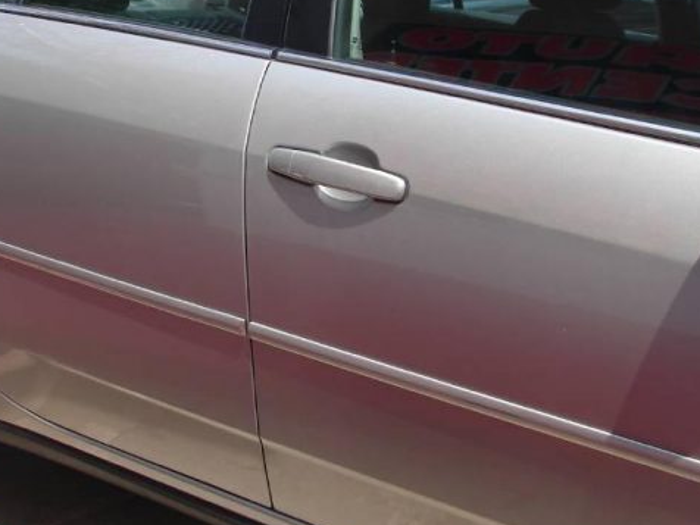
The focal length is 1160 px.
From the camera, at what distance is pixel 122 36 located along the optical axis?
2340 millimetres

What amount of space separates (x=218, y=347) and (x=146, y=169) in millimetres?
366

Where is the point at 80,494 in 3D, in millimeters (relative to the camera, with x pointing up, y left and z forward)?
(-640, 743, 3180)

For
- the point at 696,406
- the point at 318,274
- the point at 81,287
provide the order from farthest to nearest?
the point at 81,287, the point at 318,274, the point at 696,406

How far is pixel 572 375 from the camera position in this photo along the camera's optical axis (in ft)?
5.77

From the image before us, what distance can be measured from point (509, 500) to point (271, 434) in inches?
18.5

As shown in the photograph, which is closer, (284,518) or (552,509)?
(552,509)

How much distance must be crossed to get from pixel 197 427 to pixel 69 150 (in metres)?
0.61

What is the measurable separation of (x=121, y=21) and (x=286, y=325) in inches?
32.0

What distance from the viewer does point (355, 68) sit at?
2.04 meters

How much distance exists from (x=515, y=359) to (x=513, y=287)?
0.11 m

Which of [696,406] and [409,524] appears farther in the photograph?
[409,524]

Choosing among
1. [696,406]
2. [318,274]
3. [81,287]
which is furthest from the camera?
[81,287]

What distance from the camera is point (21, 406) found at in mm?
2575

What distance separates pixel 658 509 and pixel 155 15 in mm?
1381

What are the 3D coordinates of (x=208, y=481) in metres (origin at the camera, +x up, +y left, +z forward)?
(-0.43, 0.28, 2.28)

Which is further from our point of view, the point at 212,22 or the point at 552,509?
the point at 212,22

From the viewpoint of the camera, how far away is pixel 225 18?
7.43 feet

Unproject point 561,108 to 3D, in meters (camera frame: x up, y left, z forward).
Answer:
(0.24, -0.33, 1.84)

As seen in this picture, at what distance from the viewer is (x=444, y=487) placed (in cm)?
192

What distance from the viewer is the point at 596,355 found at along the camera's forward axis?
1739 millimetres

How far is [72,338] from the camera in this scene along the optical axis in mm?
2382

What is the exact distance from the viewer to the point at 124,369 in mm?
2311
